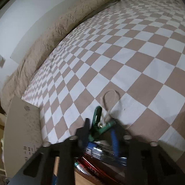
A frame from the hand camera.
Between the spot at [105, 147] and the green clip located at [98, 123], the one that lies farther from the camera is the green clip located at [98, 123].
The nearer to the camera, of the checkered bedspread located at [142, 64] and the spot at [108, 54], is the checkered bedspread located at [142, 64].
The camera's distance to the spot at [105, 171] comes out to 8 centimeters.
distance from the spot at [107, 107] to the spot at [113, 34] is roughly 22 centimeters
The spot at [113, 59] and the checkered bedspread located at [142, 64] are 6 centimeters apart.
Of the spot at [73, 146] and the spot at [107, 107], the one in front from the camera's view is the spot at [73, 146].
From where the picture was taken, the spot at [113, 59] is about 17 centimeters away.
